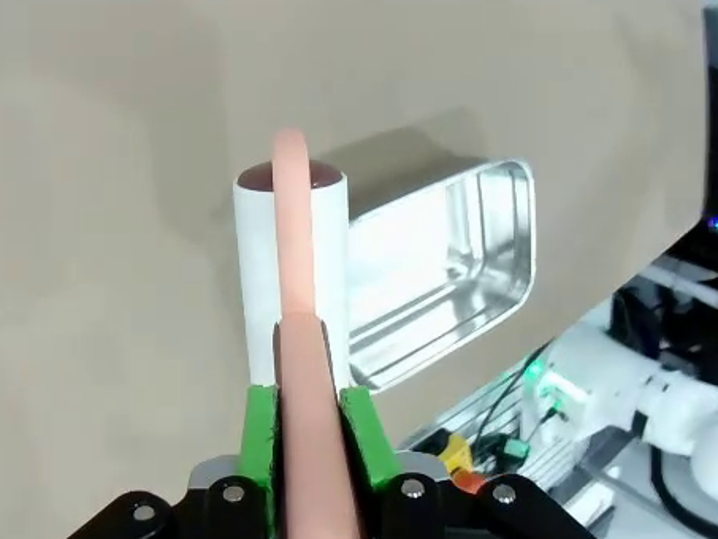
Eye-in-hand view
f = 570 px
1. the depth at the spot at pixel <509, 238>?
0.454 m
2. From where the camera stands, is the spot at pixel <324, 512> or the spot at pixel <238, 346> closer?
the spot at pixel <324, 512>
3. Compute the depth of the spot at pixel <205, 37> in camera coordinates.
0.306 m
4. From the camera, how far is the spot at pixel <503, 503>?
0.108 m
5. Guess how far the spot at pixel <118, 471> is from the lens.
0.351 m
